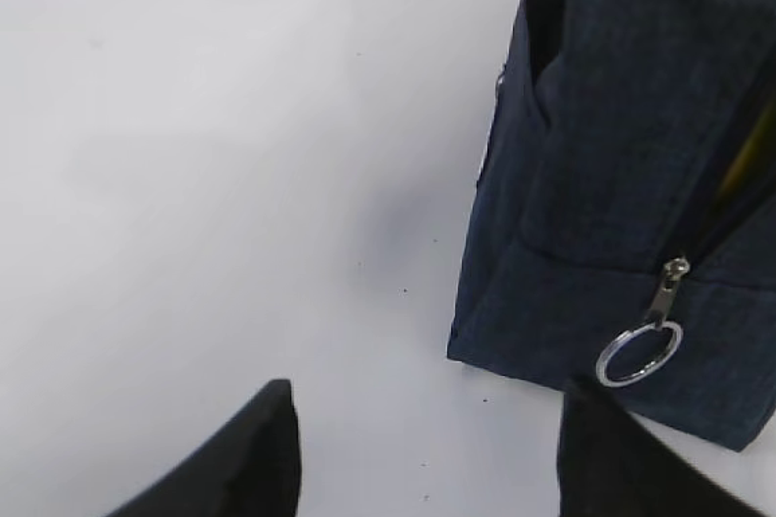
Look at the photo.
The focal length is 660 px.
To center the zipper track located at [690, 231] on the tool axis, the gripper moves seven centimetres right and one centimetre up.
